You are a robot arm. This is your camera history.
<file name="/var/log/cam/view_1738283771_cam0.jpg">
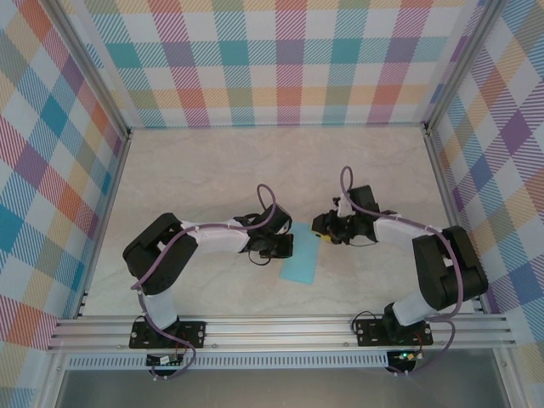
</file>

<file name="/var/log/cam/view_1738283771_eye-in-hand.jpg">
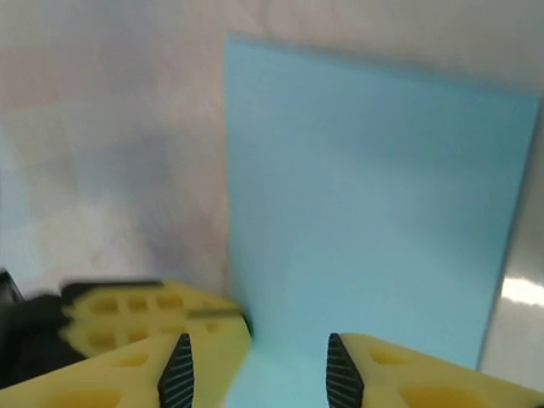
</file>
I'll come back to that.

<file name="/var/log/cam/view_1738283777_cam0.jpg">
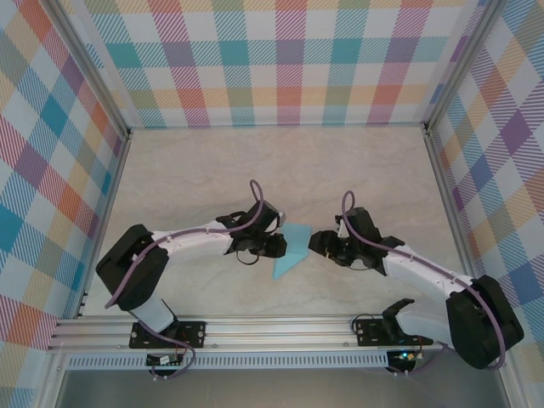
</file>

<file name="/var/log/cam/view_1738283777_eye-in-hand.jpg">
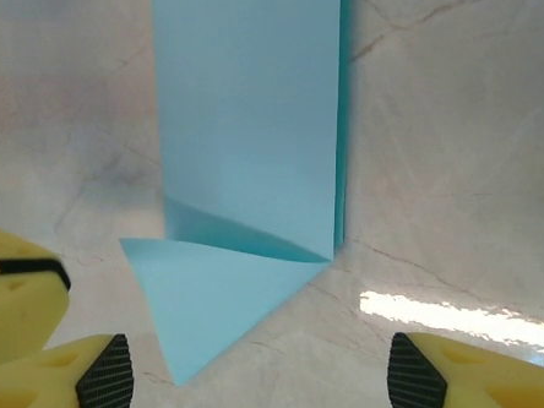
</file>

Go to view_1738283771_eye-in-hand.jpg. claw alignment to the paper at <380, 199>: right 3.1 centimetres, up 1.3 centimetres
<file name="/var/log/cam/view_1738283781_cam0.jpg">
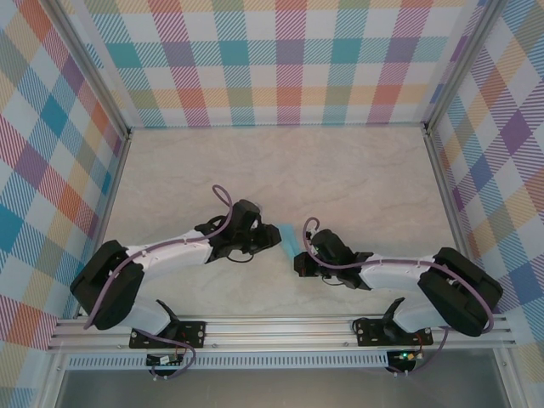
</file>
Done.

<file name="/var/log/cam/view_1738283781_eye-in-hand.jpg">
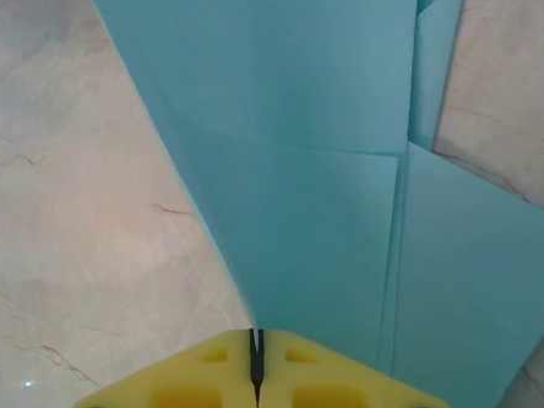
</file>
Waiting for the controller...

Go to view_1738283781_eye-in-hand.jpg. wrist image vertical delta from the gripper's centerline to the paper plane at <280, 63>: up 4.7 centimetres
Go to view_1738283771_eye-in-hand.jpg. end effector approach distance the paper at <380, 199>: 3.9 centimetres
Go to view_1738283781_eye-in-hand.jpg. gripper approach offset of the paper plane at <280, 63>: 4.4 centimetres
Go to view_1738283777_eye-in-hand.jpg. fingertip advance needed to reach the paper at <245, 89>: 10.2 centimetres
